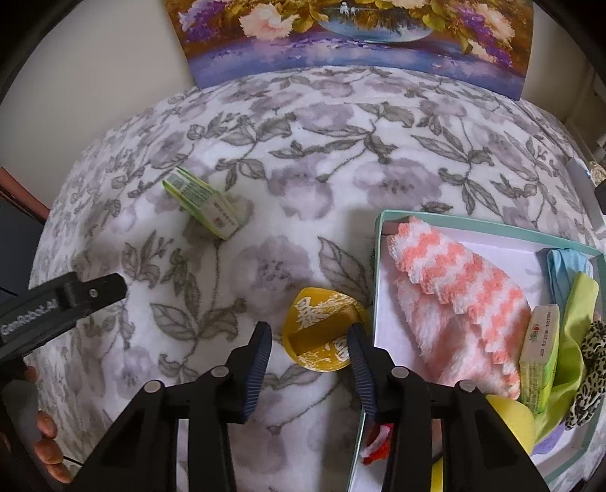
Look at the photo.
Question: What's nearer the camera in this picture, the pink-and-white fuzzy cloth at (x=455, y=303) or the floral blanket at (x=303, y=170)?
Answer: pink-and-white fuzzy cloth

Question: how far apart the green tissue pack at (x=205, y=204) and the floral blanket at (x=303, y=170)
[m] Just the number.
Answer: 0.094

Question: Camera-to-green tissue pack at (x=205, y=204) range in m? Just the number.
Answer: 0.140

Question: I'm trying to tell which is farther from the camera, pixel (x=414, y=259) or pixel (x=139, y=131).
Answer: pixel (x=139, y=131)

